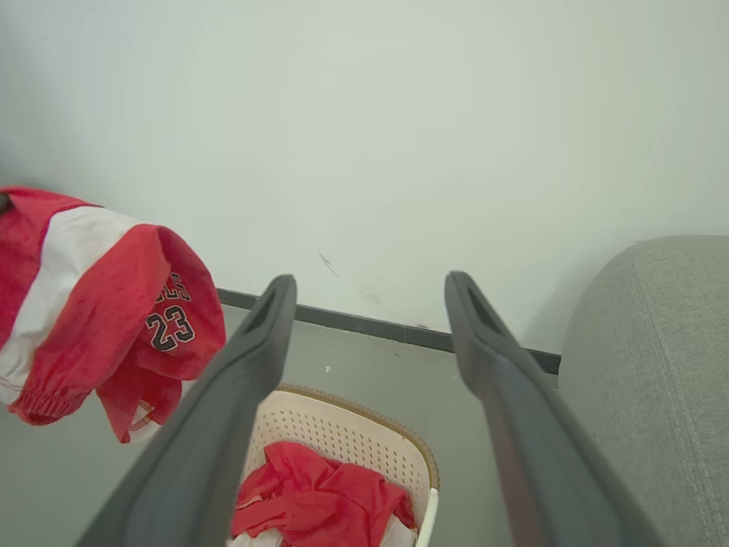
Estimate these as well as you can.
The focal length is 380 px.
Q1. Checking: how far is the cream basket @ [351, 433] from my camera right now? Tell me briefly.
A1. Close to 50.9 cm.

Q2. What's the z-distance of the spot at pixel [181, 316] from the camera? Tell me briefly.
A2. Around 26.0 cm.

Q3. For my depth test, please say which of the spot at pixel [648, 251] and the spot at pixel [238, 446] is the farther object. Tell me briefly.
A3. I think the spot at pixel [648, 251].

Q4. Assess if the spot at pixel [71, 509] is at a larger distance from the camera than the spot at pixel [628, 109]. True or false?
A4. True

